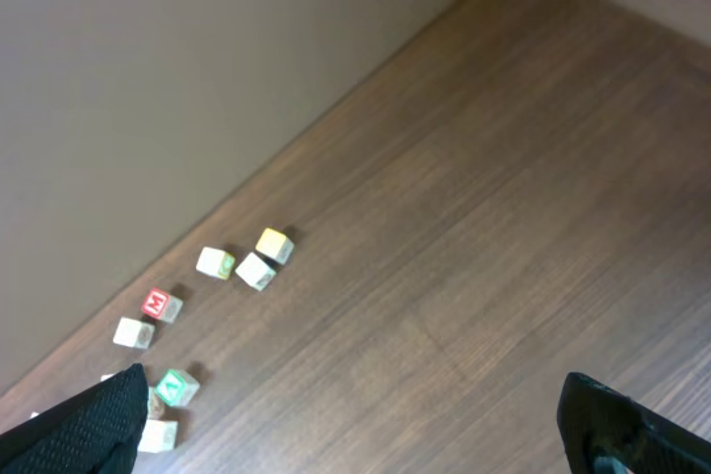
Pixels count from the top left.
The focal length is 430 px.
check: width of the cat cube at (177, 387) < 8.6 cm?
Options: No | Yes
Yes

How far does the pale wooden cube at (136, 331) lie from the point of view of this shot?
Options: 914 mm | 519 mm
519 mm

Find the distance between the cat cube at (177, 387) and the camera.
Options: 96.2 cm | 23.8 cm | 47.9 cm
47.9 cm

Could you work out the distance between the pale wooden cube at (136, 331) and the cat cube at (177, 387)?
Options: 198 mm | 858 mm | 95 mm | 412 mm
95 mm

